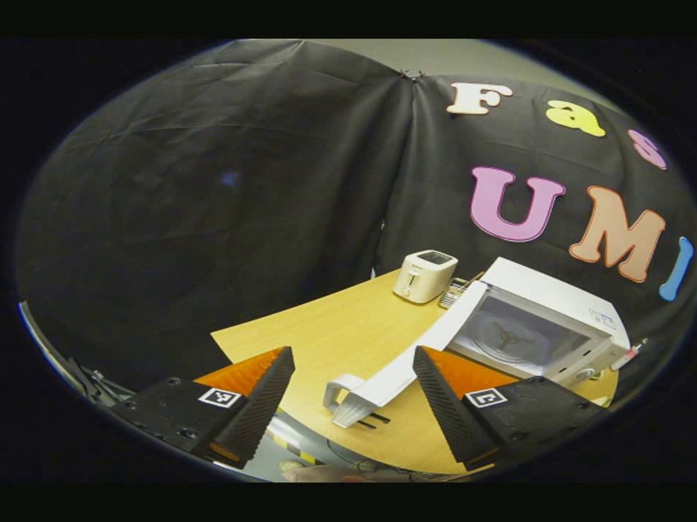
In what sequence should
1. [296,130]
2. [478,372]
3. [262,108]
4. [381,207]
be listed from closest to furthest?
[478,372] < [262,108] < [296,130] < [381,207]

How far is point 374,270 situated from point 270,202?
585 millimetres

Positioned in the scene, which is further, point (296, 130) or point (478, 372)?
point (296, 130)

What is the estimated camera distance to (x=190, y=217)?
50.2cm

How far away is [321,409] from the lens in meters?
0.31

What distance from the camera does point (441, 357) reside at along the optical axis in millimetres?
118

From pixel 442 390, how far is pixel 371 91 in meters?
0.91

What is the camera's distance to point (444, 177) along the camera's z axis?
0.71m

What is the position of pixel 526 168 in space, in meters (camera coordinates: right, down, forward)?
(0.539, -0.327, 0.499)

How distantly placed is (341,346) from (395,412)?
0.21 metres

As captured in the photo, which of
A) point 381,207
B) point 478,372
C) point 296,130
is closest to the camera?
point 478,372

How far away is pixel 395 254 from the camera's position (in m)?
0.93

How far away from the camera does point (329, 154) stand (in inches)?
26.22

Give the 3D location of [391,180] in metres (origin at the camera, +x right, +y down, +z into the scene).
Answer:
(0.159, -0.341, 0.809)

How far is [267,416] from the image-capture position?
82 mm

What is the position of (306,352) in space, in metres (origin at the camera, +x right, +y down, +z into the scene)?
(-0.090, 0.216, 0.442)

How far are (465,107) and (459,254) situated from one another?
623 mm

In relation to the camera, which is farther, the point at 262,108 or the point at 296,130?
the point at 296,130

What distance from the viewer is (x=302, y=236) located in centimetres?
74.4

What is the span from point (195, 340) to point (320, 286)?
537 mm

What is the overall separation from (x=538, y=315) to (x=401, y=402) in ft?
0.96

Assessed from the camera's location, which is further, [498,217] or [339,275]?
[339,275]

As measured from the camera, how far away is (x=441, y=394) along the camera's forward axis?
3.37 inches
